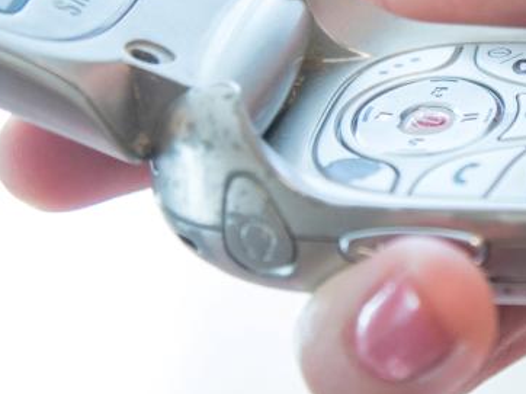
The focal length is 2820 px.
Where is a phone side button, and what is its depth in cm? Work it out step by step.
Location: (393, 233)
Opposite edges: (336, 242), (486, 243)
Size in pixels = sqrt((486 - 336)^2 + (243 - 242)^2) = 150 px
Actual size: about 1.3 cm
Depth = focal length * actual size / size in pixels = 2820 * 1.3 / 150 = 24.4 cm
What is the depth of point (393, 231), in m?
0.247
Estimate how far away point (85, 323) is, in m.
0.366
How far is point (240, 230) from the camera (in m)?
0.252
